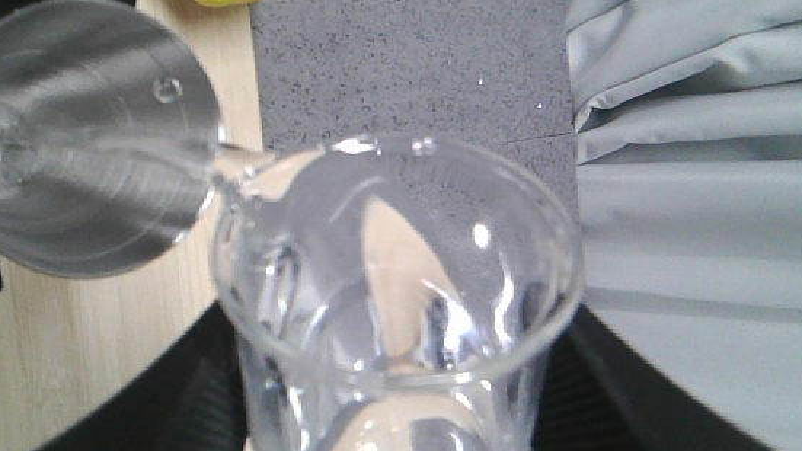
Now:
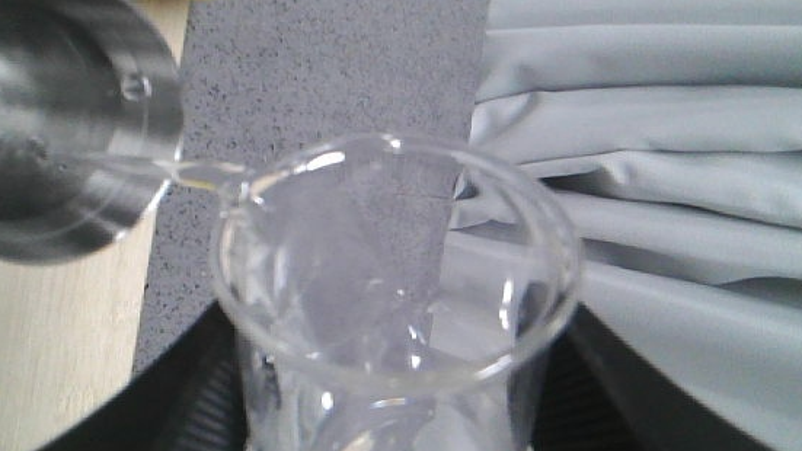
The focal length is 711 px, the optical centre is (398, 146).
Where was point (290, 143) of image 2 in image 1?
[383, 119]
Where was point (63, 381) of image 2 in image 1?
hidden
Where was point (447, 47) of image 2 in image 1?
out of view
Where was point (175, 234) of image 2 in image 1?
hidden
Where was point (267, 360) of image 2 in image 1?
moved
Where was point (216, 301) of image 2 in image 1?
on the gripper
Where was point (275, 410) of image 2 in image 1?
moved
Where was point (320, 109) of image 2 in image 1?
[406, 79]
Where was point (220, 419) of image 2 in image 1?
on the gripper
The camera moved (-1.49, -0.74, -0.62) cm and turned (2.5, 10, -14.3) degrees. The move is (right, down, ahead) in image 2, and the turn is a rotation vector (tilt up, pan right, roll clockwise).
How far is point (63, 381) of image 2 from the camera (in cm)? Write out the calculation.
In image 1: hidden, so can't triangulate
Depth by eye: about 30.7 cm
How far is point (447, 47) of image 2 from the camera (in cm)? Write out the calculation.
In image 1: out of view, so can't triangulate
Depth by eye: about 57.3 cm
